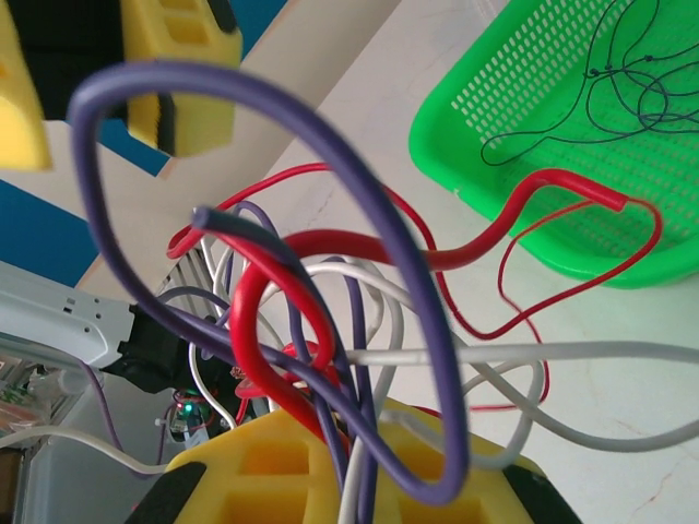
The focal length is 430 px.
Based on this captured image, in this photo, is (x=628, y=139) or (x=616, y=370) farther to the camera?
(x=628, y=139)

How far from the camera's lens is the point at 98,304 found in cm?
45.1

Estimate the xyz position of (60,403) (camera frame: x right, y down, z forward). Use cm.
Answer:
(-58.8, 29.0, 87.1)

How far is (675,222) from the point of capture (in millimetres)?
302

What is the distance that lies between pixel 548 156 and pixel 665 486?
26.9 centimetres

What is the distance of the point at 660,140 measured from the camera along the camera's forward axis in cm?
33.3

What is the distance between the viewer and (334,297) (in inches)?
19.61

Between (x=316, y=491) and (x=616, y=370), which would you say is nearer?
(x=316, y=491)

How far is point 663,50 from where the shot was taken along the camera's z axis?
364 mm

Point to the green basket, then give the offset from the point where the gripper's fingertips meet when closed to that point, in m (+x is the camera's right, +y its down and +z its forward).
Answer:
[492, 109], offset (0.136, -0.178, 0.311)

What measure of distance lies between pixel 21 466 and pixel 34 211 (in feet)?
1.834

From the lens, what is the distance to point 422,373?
1.258ft

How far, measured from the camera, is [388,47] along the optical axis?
0.674 meters

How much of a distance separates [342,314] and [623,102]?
0.328 metres

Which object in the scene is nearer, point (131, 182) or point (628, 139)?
point (628, 139)

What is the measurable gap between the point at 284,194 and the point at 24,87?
593 mm

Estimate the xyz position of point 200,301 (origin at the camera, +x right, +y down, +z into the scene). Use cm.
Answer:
(-23.6, 6.4, 68.9)

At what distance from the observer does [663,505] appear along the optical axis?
0.246 metres
